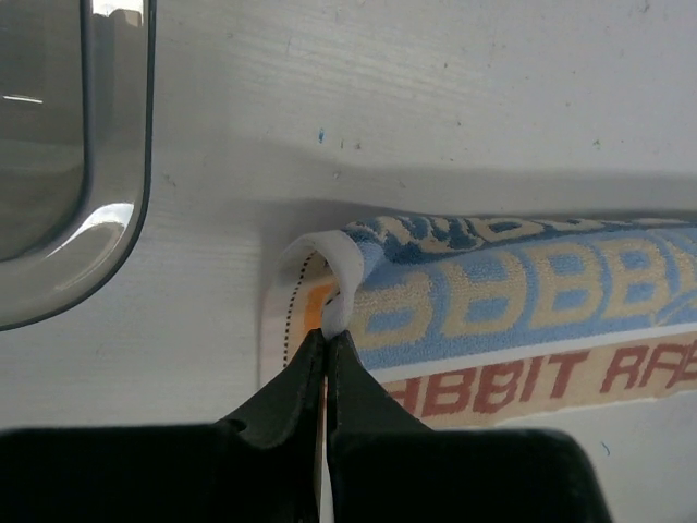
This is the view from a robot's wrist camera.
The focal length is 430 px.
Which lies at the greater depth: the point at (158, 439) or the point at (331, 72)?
the point at (331, 72)
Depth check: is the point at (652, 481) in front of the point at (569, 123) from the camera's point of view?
nope
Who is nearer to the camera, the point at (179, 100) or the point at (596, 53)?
the point at (179, 100)
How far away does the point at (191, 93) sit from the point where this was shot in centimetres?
approximately 17 centimetres
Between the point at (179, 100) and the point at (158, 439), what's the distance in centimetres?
approximately 17 centimetres
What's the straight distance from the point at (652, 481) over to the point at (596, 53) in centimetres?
approximately 42 centimetres
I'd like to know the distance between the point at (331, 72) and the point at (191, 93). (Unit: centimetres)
approximately 6 centimetres
